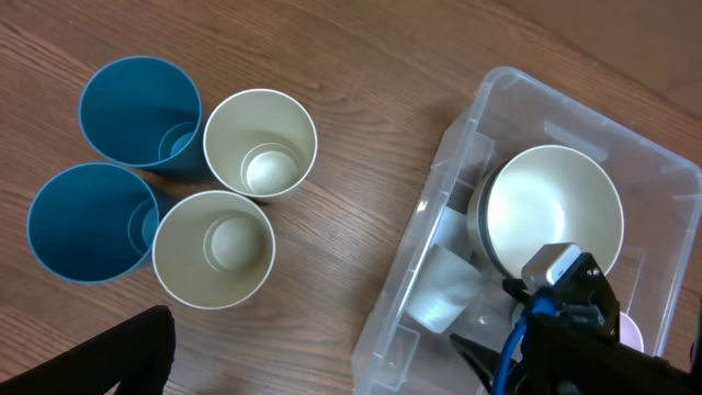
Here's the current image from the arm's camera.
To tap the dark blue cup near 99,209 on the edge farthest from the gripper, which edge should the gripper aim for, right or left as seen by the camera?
left
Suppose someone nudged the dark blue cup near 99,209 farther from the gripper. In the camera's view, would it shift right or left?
left
